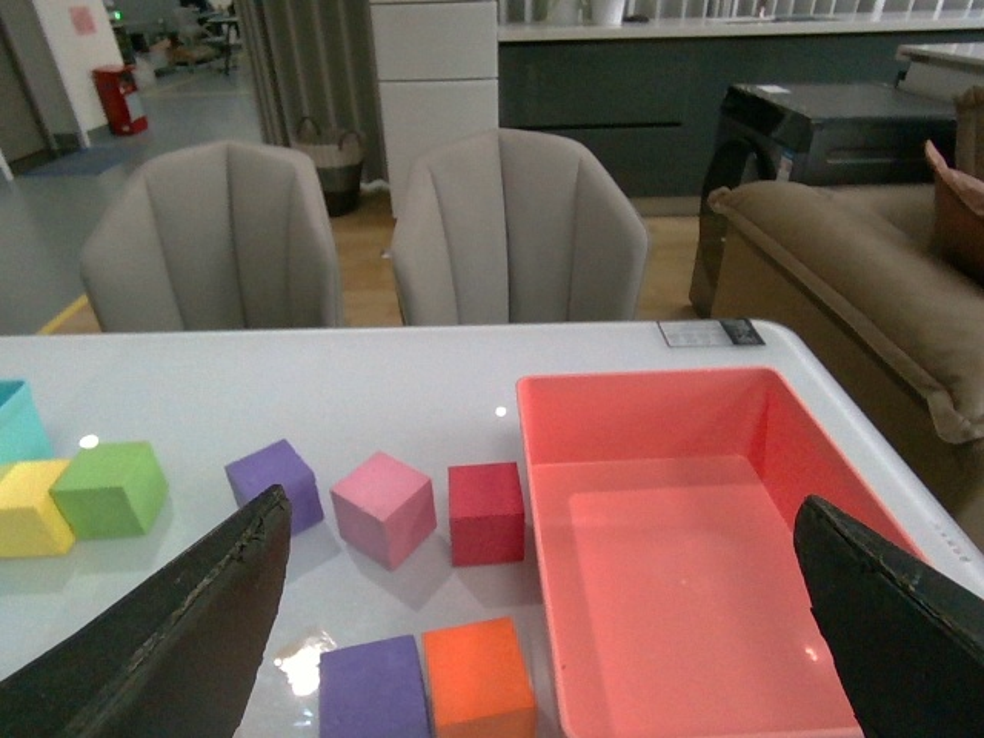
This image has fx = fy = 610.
### Is the blue block at pixel column 374, row 698 less than 200 millimeters from the gripper's fingertips?
[1] No
[2] Yes
[1]

### How deep is the orange block at pixel column 483, row 698 relative to the fingertips, in the gripper's pointing direction?
[1] 40 millimeters
[2] 74 millimeters
[3] 22 millimeters
[4] 136 millimeters
[4]

### How much up-down offset separates the orange block at pixel column 483, row 698 from the TCP's approach line in the tool frame?
[1] down: 269 millimeters
[2] up: 269 millimeters
[1]

### How far is the orange block at pixel column 483, row 698 displaced sideways from the gripper fingers in millimeters?
Left: 14 millimeters

